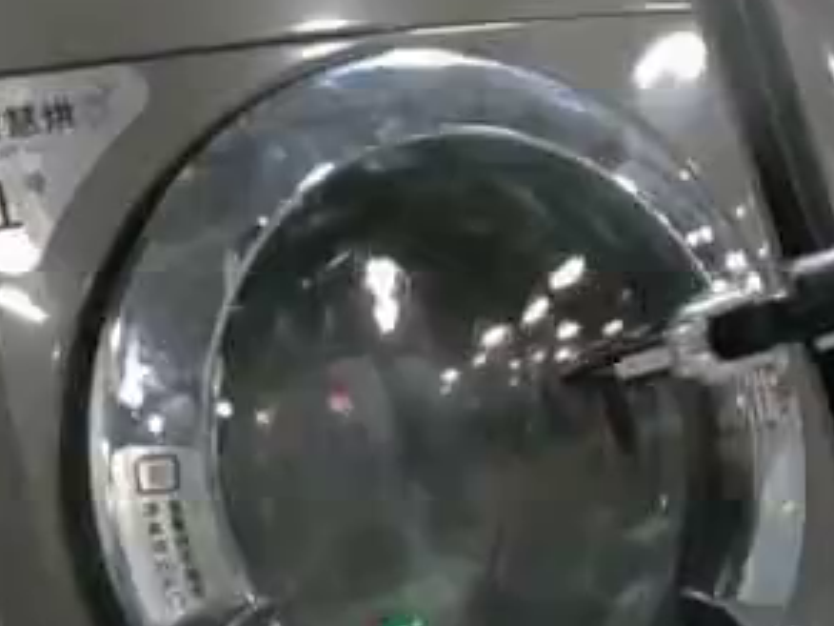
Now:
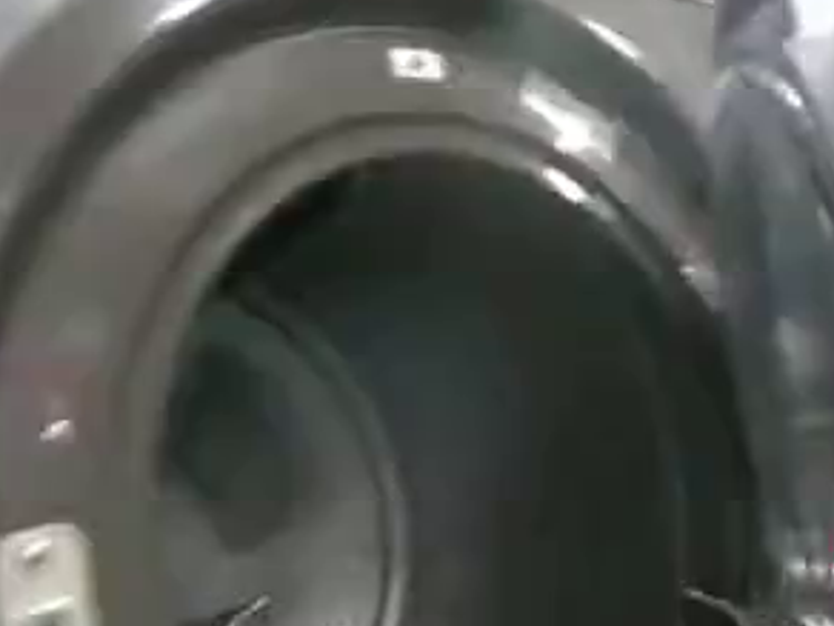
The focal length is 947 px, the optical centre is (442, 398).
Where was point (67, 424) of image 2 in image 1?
[133, 411]
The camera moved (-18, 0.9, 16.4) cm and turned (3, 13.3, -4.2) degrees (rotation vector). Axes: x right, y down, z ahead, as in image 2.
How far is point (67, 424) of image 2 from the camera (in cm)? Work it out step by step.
Same point in image 1: (133, 411)
Lens distortion: small
Corrected for the turn = (133, 411) rotated by (-3, -13.3, 4.2) degrees = (-138, 431)
Shift in x = -138 - 67 = -205 px
Pixels from centre = -138 - 442 = -580 px
Depth = (focal length × move right - pixels from centre × move ahead) / shift = (947 × (-18) - (-580) × 16.4) / (-205) = (-17046 - (-9512)) / (-205) = -7534 / (-205) = 36.8 cm
